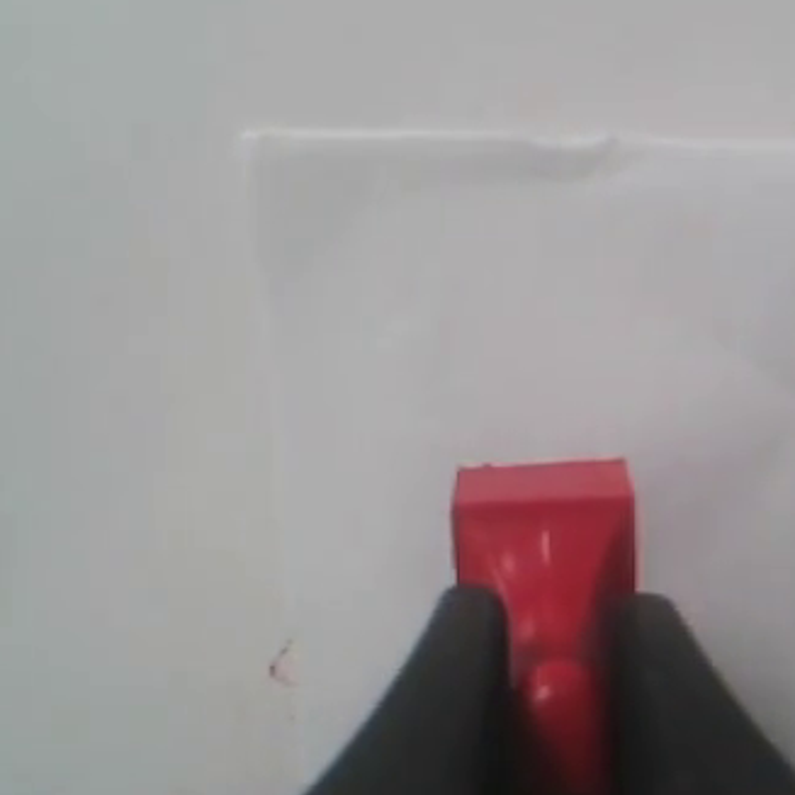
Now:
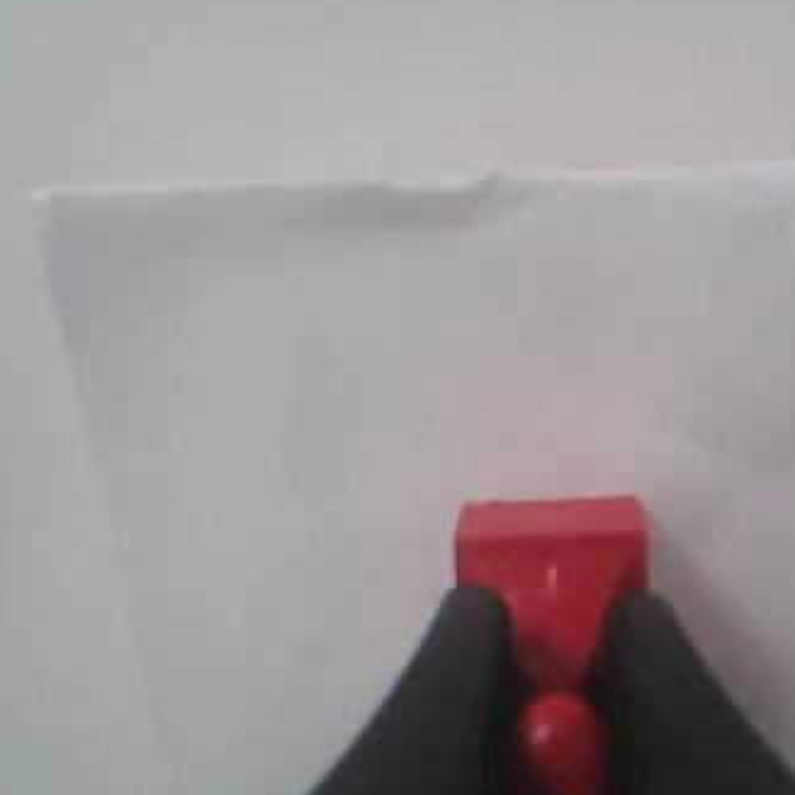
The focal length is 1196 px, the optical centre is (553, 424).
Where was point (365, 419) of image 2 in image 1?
[479, 364]
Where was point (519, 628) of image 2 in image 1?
moved
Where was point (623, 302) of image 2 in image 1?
[746, 255]
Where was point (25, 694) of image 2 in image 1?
[123, 630]
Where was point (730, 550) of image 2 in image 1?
out of view
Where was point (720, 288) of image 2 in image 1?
out of view
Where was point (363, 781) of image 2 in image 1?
on the gripper
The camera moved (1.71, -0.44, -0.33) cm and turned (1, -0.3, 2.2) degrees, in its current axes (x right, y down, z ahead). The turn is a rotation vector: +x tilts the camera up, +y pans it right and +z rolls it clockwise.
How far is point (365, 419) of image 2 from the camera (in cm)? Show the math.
Same point in image 1: (479, 364)
Lens distortion: small
Corrected for the turn = (479, 364) rotated by (-1, 0.3, -2.2) degrees = (483, 388)
Parallax in x = 483 - 365 = 118 px
Pixels from centre = 483 - 553 = -70 px
Depth = (focal length × move right - pixels from centre × move ahead) / parallax = (1196 × 1.71 - (-70) × (-0.33)) / 118 = (2045.16 - 23.1) / 118 = 2022.06 / 118 = 17.1 cm
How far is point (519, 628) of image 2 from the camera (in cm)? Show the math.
Same point in image 1: it moved, so can't triangulate
Depth by eye ≈ 11.5 cm
